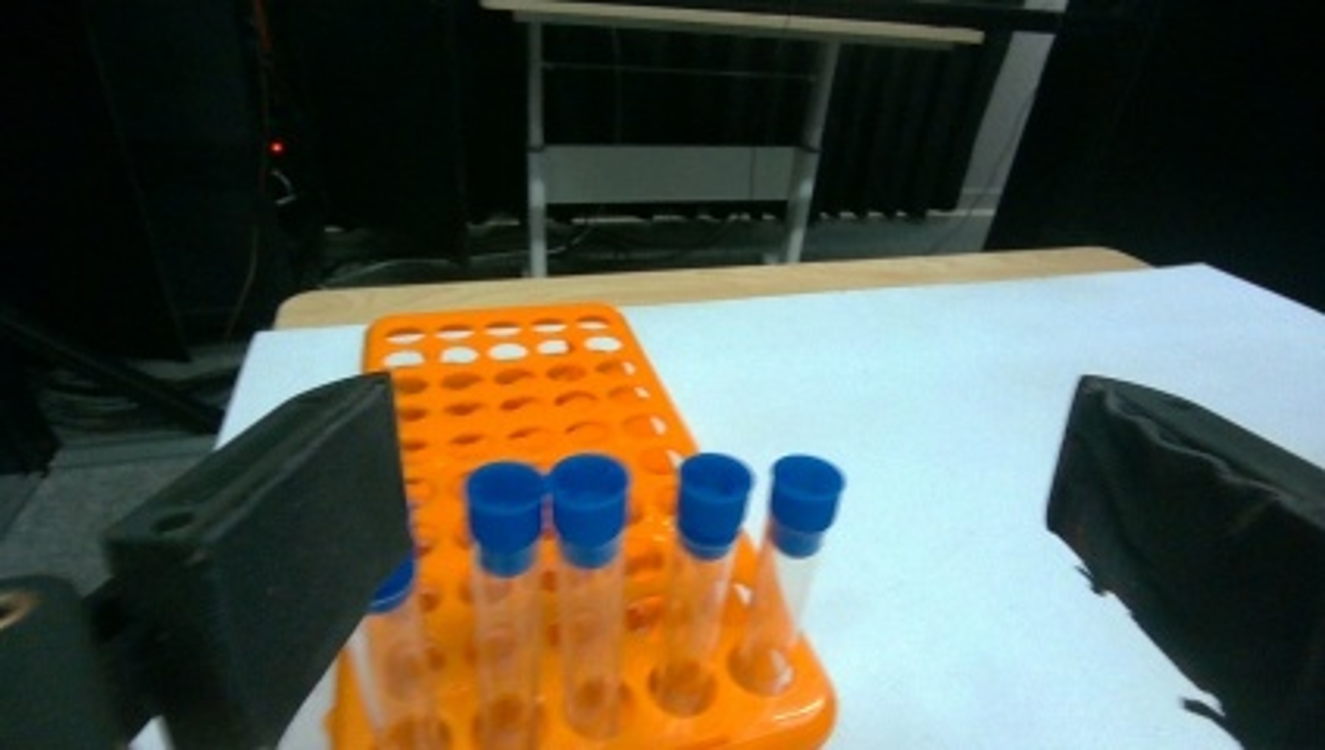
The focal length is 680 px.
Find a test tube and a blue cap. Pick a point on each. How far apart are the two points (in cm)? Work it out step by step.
Test tube: pixel (807, 476), depth ≈ 15.5 cm
Blue cap: pixel (592, 479), depth ≈ 13.5 cm
Gap across the image ≈ 4.7 cm
Depth gap = 15.5 − 13.5 = 2.0 cm
Distance = √(gap across the image² + depth gap²) = √(4.7² + 2.0²) = 5.1 cm
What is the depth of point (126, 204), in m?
1.14
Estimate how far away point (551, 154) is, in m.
1.75
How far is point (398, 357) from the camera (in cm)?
30.2
